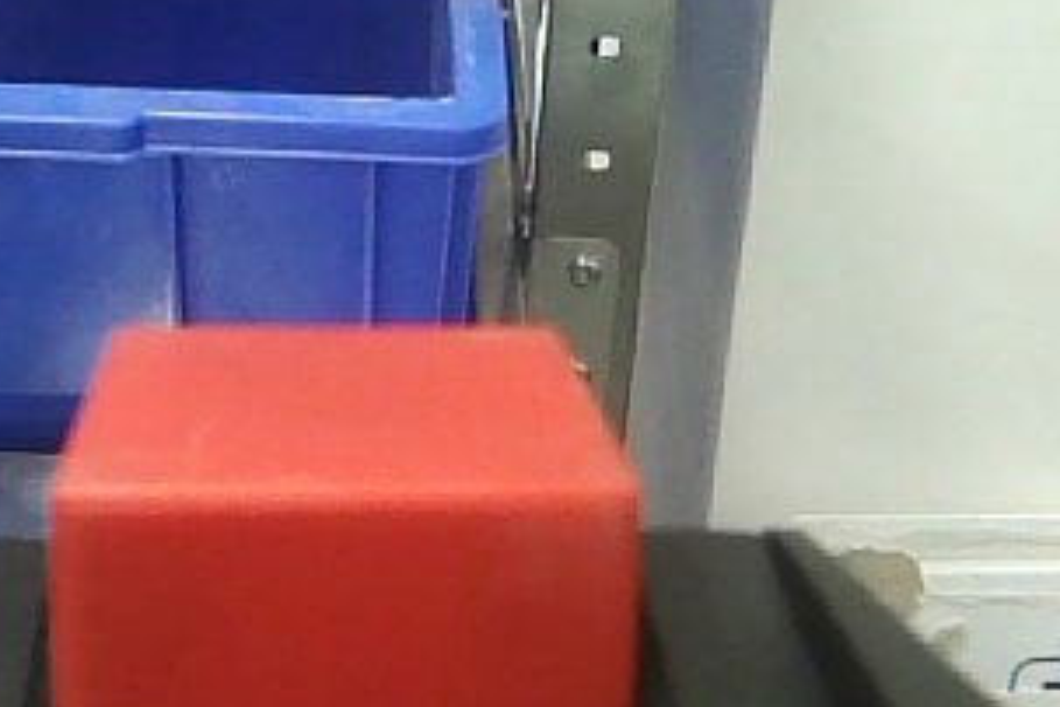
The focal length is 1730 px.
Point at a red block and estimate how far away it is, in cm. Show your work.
Position in the image: (348, 589)
Edges: (54, 675), (634, 675)
Apparent size = 634 - 54 = 580 px
Actual size ~ 3.2 cm
Depth = focal length * actual size / apparent size = 1730 * 3.2 / 580 = 9.5 cm
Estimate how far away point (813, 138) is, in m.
0.755
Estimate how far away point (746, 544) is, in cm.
11.3
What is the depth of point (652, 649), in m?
0.098
